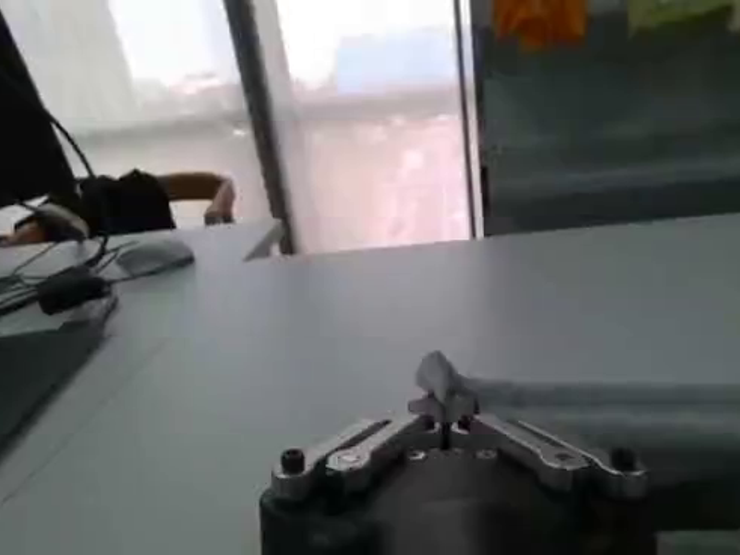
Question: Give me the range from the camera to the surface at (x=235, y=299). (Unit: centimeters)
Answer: 56.0cm

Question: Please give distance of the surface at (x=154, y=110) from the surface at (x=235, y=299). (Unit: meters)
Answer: 1.507m

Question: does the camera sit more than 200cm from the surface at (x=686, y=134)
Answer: No

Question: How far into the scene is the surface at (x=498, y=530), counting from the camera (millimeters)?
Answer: 114mm

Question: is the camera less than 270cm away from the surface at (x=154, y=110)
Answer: Yes

